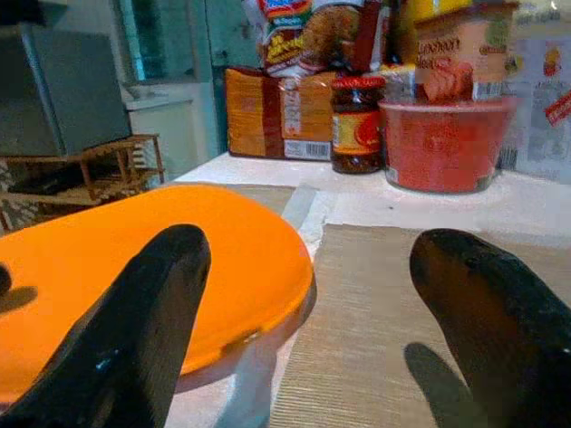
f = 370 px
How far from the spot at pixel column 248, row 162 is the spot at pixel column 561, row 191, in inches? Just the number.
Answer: 14.6
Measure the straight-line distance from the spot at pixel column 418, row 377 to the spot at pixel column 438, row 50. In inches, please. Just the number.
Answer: 12.1
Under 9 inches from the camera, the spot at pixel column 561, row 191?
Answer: no
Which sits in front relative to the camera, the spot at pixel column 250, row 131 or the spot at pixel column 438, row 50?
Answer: spot at pixel column 438, row 50
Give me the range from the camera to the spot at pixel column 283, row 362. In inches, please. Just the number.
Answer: 6.3
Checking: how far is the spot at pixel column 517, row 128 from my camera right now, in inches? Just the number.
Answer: 15.7
